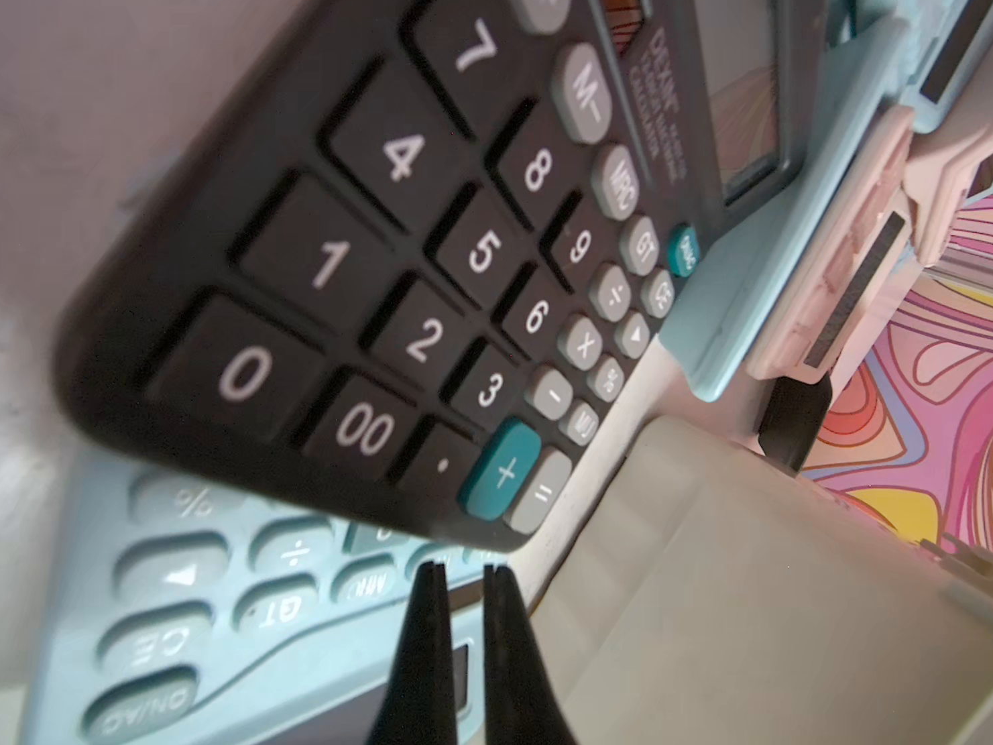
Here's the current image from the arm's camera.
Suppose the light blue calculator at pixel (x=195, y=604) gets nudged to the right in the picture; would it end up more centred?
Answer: yes
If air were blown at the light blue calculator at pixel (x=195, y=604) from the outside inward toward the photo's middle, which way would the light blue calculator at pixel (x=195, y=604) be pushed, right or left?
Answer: right
